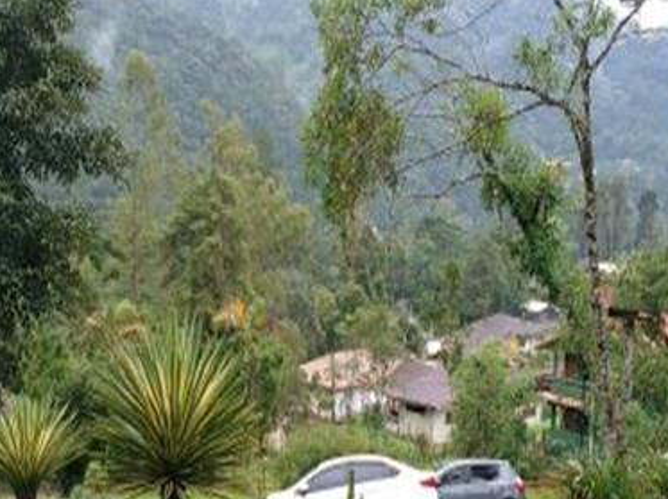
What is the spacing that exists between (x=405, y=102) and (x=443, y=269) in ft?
36.8

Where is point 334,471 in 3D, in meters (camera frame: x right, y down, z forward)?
(0.00, 2.52, 11.00)

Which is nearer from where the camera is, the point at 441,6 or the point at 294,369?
the point at 441,6

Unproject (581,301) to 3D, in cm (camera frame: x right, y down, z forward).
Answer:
(255, 55, 1024)

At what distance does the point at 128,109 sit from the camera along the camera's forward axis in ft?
98.8

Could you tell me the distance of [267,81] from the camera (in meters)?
48.4

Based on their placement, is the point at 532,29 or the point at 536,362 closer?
the point at 532,29

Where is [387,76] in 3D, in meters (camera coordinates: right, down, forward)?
(0.39, -1.26, 7.38)

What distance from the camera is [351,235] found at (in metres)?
7.93

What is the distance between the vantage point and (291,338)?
2468cm

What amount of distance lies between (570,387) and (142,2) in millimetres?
35624

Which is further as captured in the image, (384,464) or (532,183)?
(384,464)

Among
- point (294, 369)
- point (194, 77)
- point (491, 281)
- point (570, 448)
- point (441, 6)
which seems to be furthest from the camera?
point (194, 77)

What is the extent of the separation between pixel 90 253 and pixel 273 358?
1289cm

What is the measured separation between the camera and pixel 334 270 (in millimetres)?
34238

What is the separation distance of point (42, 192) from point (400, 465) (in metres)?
5.99

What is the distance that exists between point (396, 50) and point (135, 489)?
4.93 m

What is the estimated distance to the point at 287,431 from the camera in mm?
21523

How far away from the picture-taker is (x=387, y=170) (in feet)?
24.2

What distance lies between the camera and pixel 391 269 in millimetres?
32566

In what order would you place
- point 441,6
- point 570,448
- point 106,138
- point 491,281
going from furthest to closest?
point 491,281 → point 570,448 → point 441,6 → point 106,138

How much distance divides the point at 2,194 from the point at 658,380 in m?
11.4

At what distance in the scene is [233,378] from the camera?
9.35m
